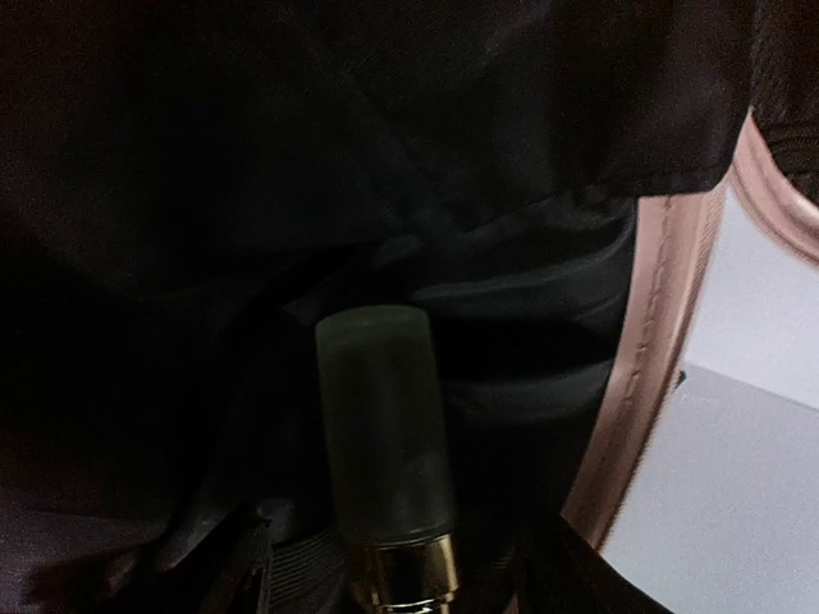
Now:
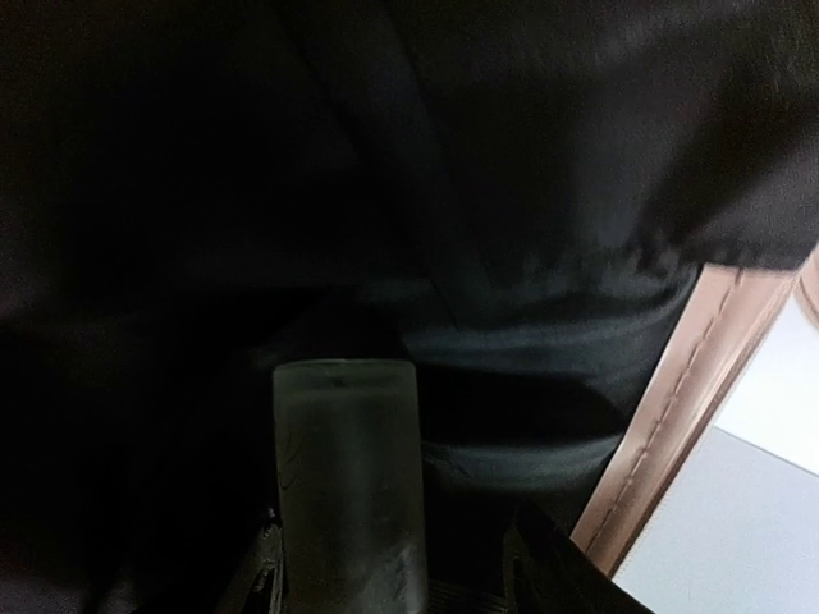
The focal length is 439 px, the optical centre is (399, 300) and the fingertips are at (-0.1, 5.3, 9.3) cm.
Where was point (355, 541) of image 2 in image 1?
[385, 459]
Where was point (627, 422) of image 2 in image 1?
[615, 348]
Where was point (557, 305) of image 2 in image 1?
[525, 247]
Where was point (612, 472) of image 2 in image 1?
[610, 396]
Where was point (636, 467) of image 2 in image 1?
[631, 388]
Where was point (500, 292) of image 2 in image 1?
[467, 235]
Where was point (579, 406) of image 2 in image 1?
[569, 338]
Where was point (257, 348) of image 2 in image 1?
[300, 303]
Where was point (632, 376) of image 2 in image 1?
[609, 305]
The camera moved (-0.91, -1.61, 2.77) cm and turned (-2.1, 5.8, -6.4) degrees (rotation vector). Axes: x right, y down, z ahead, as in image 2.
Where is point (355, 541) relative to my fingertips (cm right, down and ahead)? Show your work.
Match in image 1: (385, 459)
Lens distortion: too large to triangulate
Estimated depth ≈ 7.6 cm
Right of the camera ≈ -0.8 cm
Down from the camera ≈ 4.7 cm
From the fingertips = (right, down, depth) − fingertips = (-0.8, 4.7, 7.6) − (-0.1, 5.3, 9.3) = (-0.7, -0.6, -1.7) cm
Is that point where the fingertips would close? maybe
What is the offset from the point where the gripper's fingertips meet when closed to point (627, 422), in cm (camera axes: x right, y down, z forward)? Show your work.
Match in image 1: (615, 348)
Lens distortion: too large to triangulate
Estimated depth ≈ 10.5 cm
Right of the camera ≈ 6.2 cm
Down from the camera ≈ 3.3 cm
From the fingertips = (right, down, depth) − fingertips = (6.2, 3.3, 10.5) − (-0.1, 5.3, 9.3) = (6.3, -2.0, 1.2) cm
Is that point where the fingertips would close? no
